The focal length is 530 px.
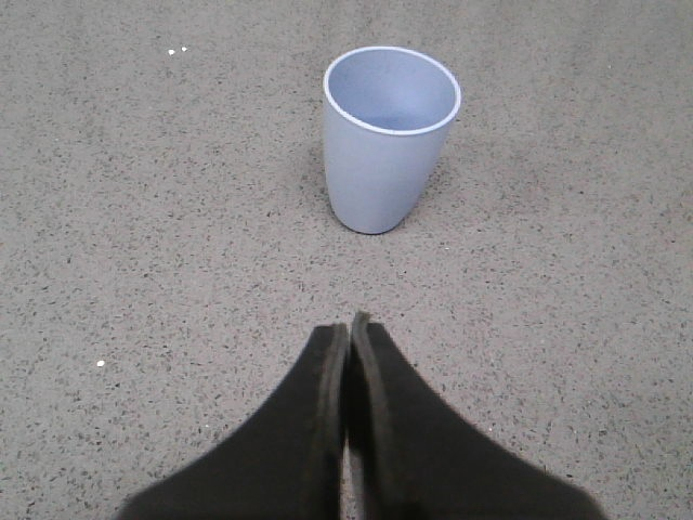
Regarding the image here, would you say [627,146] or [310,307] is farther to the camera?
[627,146]

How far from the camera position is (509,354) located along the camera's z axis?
323mm

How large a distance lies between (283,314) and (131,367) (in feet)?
0.290

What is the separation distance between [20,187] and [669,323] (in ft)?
1.446

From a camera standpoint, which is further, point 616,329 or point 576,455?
point 616,329

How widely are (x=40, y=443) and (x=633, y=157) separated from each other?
462mm

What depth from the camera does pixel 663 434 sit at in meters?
0.303

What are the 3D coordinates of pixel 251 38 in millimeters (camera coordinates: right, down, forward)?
(-88, -182, 493)

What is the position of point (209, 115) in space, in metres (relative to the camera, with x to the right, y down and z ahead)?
(-0.110, -0.096, 0.425)

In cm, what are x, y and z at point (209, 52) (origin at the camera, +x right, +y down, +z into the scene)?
(-12.3, -16.3, 47.4)

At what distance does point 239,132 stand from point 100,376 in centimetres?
20.7

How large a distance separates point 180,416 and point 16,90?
0.304m

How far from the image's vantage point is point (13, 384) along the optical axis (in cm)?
28.4

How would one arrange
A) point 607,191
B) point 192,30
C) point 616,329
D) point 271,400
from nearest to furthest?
1. point 271,400
2. point 616,329
3. point 607,191
4. point 192,30

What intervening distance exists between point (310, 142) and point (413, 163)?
140 millimetres

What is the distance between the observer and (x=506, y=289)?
1.154ft

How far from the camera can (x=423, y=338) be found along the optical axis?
12.76 inches

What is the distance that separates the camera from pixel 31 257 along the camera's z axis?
33.1 centimetres

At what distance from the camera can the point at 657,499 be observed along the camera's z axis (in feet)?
0.922

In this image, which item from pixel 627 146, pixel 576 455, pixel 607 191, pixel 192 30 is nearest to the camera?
pixel 576 455

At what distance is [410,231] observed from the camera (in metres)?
0.374

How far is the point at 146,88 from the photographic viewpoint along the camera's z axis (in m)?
0.437
